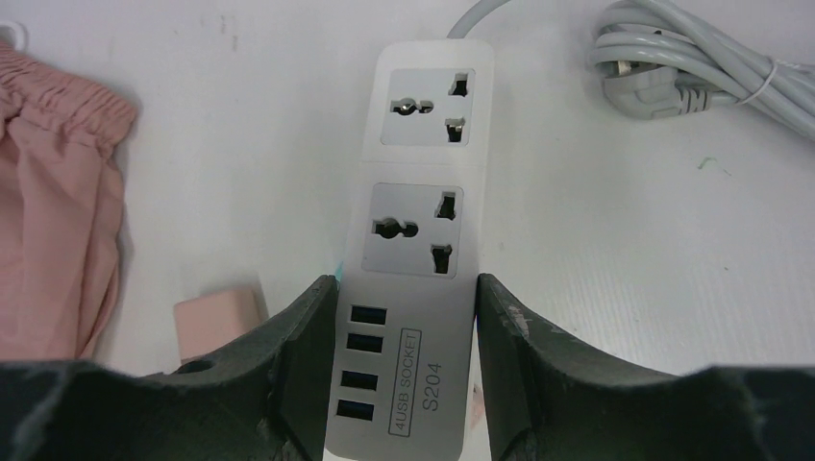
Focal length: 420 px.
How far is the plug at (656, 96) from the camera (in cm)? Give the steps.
Physical size ~ 2.6 cm
Edge pixels: (654, 118), (659, 66)
Apparent size = sqrt((659 - 654)**2 + (118 - 66)**2) = 52 px
Distance = focal length * physical size / apparent size = 420 * 2.6 / 52 = 21.0 cm
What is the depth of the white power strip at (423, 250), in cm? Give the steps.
Physical size ~ 4.5 cm
Edge pixels: (347, 244), (477, 255)
Apparent size = sqrt((477 - 347)**2 + (255 - 244)**2) = 130 px
Distance = focal length * physical size / apparent size = 420 * 4.5 / 130 = 14.5 cm
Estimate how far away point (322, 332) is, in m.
0.111
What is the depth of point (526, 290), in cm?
23.9
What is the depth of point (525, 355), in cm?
8.0
